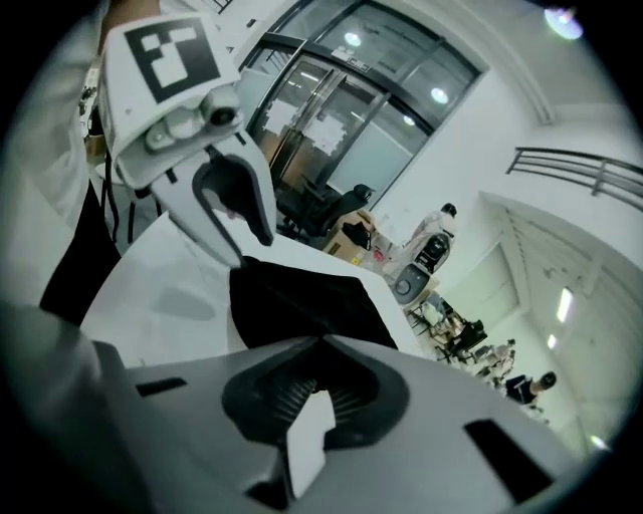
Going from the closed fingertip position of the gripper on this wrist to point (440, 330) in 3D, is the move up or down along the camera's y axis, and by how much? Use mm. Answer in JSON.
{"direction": "down", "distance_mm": 1631}

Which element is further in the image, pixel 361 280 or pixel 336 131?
pixel 336 131

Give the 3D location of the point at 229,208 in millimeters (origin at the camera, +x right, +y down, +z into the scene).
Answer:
(-110, -61, 159)

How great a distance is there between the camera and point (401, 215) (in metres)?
2.159

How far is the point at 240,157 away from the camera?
10.4cm

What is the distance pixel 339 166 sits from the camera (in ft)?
7.289

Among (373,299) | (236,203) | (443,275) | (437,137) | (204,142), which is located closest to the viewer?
(204,142)

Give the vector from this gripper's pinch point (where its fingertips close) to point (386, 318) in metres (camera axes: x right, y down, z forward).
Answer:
(0.188, 0.116, 0.295)

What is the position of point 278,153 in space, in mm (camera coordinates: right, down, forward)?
(-722, -1750, 2144)

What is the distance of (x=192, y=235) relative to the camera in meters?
0.086

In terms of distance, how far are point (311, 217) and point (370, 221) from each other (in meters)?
0.959

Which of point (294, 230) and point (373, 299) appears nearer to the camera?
point (373, 299)

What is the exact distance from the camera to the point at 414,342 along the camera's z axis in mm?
394

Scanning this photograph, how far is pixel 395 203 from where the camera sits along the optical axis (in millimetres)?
2112

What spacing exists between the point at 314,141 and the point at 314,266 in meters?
2.515

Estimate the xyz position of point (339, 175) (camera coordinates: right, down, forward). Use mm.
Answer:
(263, -1384, 2292)

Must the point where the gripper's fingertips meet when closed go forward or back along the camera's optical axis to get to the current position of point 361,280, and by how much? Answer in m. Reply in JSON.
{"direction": "forward", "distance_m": 0.368}

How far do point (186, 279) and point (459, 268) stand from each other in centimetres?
357.9

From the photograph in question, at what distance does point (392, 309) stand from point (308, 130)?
8.852ft

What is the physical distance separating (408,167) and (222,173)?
2.614m

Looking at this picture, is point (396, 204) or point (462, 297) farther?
point (462, 297)

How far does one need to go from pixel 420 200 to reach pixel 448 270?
1489 millimetres

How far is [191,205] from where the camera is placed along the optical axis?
0.273 ft

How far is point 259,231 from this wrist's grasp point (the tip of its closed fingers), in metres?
0.108

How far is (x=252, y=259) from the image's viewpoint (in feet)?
0.904

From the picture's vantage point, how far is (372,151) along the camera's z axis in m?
2.033

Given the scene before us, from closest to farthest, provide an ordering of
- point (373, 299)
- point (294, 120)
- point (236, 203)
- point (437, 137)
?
point (236, 203) → point (373, 299) → point (437, 137) → point (294, 120)
